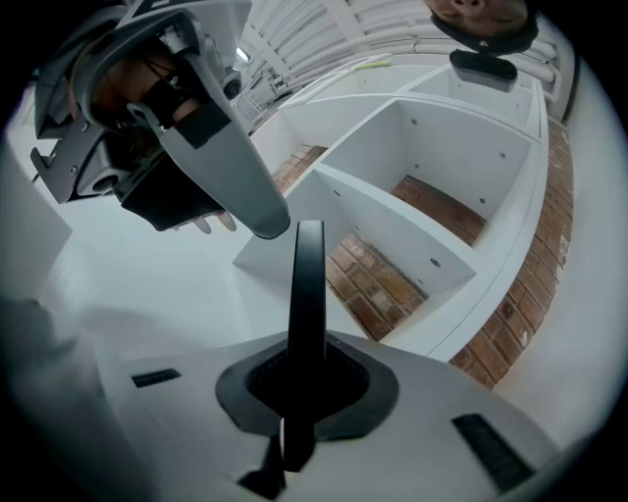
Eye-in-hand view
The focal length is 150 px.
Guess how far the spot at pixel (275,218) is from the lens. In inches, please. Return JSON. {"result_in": 2.8}
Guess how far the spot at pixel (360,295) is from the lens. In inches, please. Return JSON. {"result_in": 16.5}
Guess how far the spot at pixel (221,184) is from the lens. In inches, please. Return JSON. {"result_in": 2.0}
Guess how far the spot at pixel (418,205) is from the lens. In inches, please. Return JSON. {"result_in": 16.0}
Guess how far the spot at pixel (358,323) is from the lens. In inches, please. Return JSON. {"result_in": 15.4}
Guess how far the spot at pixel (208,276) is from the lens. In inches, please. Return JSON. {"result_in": 8.1}
